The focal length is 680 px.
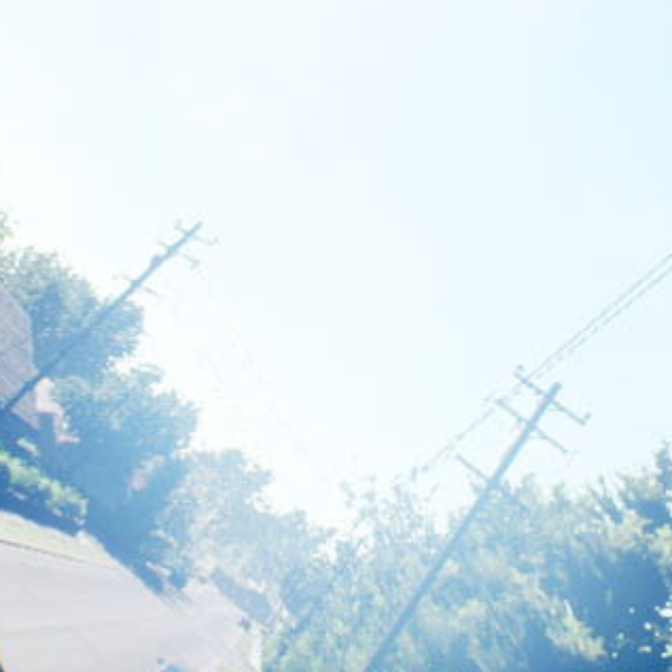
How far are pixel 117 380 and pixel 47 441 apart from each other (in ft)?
36.3

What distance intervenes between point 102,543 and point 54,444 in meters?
21.6

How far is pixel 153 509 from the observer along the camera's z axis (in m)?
63.6

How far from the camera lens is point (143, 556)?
68.2 metres

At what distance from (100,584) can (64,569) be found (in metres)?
4.39

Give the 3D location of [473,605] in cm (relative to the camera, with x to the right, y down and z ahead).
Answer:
(331, 642, 1607)

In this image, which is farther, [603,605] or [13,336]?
[13,336]

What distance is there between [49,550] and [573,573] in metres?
25.5

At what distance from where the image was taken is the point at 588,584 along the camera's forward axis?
1177 cm

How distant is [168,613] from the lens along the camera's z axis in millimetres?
43909

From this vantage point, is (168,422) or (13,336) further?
(168,422)

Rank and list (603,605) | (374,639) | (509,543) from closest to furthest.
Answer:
(603,605) < (509,543) < (374,639)

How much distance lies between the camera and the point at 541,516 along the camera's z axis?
17.7 meters

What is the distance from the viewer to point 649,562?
38.4 ft

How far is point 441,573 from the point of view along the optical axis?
877 inches

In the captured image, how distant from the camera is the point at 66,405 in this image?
62.5m

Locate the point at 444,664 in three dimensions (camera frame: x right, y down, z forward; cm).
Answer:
(261, 783, 1611)

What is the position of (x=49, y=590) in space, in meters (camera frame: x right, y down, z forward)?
(-9.72, 8.70, 23.62)

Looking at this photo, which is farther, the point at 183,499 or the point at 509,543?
the point at 183,499

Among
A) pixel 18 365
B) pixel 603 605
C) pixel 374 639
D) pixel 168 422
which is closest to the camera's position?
pixel 603 605

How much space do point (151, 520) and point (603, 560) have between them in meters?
58.5

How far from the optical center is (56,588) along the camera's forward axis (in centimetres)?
2474

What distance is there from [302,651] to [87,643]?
17.9 meters
